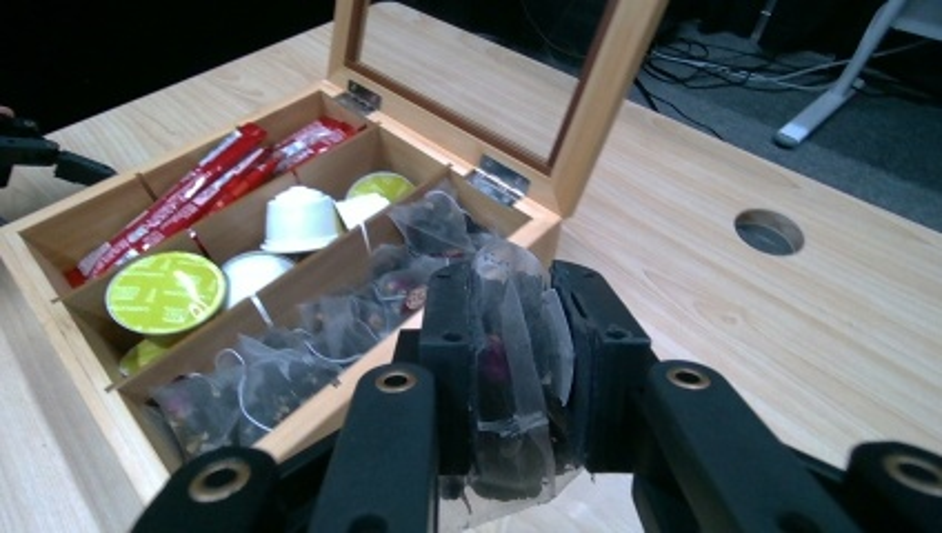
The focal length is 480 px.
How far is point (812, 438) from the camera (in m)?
0.27
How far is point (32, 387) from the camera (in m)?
0.29
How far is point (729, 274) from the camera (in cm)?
34.0
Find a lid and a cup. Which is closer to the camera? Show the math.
Lid: pixel (165, 294), depth ≈ 24.4 cm
Cup: pixel (303, 225), depth ≈ 28.0 cm
Compare the depths: 24.4 < 28.0
Closer: lid
